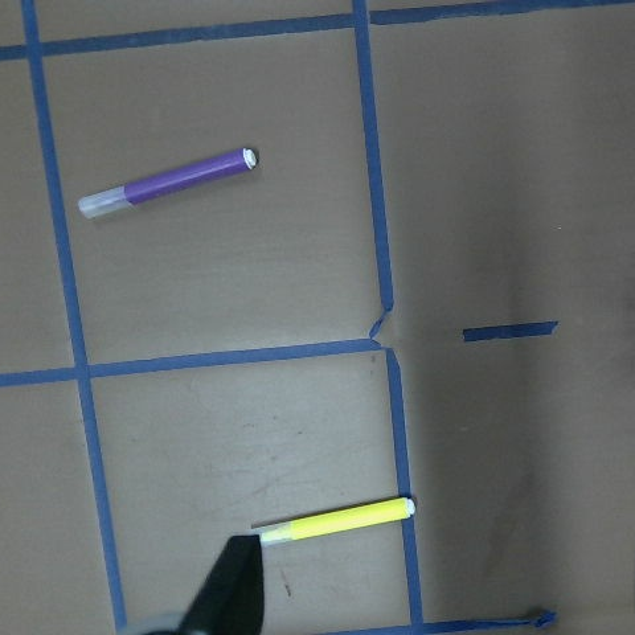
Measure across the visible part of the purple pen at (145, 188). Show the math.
Actual size ≈ 13.9 cm
Edge pixels: (79, 209), (255, 156)
Size in the image = √((255 − 79)² + (209 − 156)²) = 184 px
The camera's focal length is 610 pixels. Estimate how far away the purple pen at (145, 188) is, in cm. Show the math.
Distance = focal length × actual size / size in the image = 610 × 13.9 / 184 = 46.1 cm
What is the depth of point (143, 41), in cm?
44.8
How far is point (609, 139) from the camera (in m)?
0.460
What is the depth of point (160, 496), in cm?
48.7
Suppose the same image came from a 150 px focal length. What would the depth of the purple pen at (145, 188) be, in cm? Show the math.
Distance = focal length × actual size / size in the image = 150 × 13.9 / 184 = 11.3 cm
